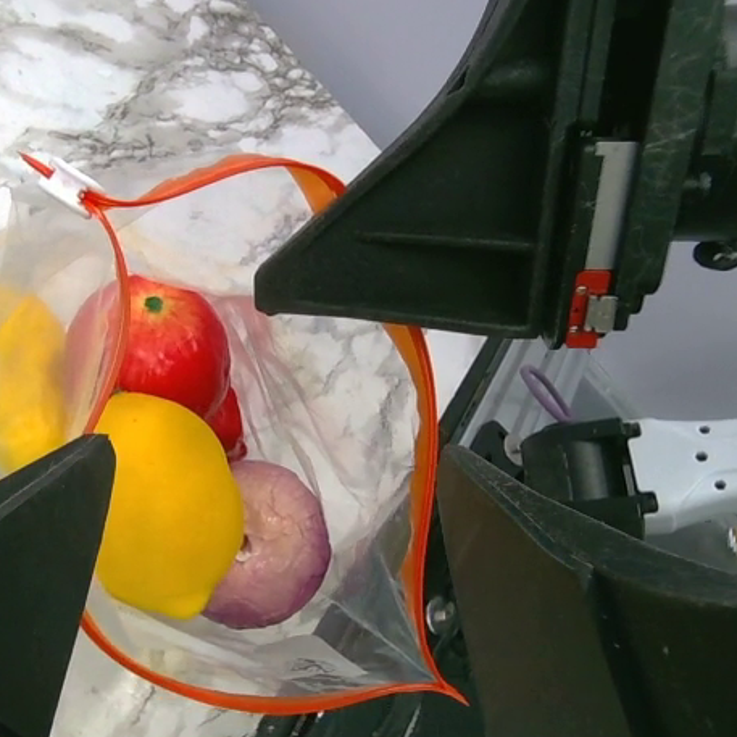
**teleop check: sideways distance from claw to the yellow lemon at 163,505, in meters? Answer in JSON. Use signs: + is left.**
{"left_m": 0.040}

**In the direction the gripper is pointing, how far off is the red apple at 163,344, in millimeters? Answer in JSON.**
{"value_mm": 104}

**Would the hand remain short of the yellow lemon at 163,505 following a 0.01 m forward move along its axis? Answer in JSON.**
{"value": true}

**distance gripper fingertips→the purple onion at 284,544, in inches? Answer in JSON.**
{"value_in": 5.2}

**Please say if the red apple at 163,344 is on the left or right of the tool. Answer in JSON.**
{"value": "left"}

